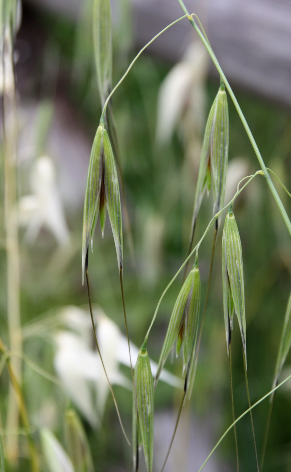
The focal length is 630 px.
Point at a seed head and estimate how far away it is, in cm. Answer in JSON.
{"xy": [102, 195], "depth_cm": 9.6}
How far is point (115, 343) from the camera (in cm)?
13.4
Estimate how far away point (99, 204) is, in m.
0.097
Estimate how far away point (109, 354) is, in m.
0.133
